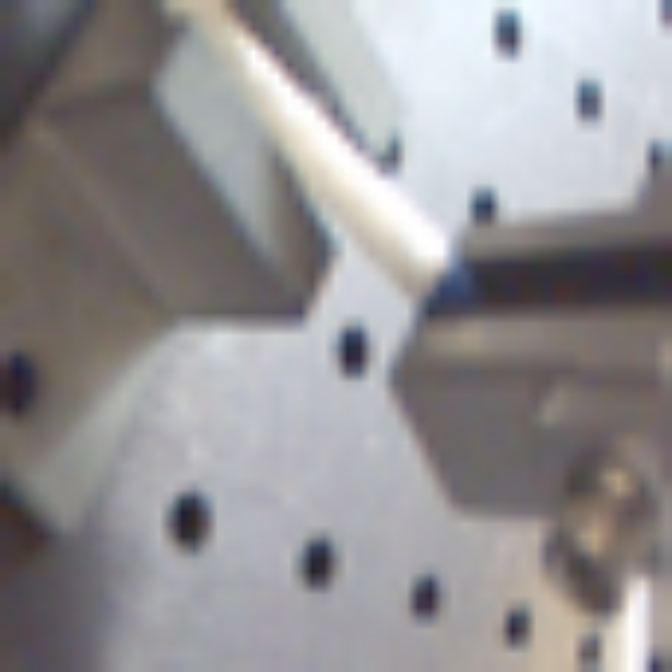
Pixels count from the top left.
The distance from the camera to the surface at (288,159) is 139 mm.
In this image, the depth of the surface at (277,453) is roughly 176 mm.
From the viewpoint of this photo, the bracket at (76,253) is 148 mm away.
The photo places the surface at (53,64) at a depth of 150 mm.
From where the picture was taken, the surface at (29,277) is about 144 mm away.
